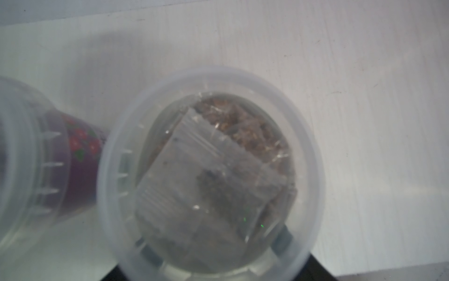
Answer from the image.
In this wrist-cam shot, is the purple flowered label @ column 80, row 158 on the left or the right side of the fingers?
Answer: left
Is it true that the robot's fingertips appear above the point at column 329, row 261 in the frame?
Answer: yes
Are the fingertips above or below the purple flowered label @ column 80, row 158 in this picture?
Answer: below
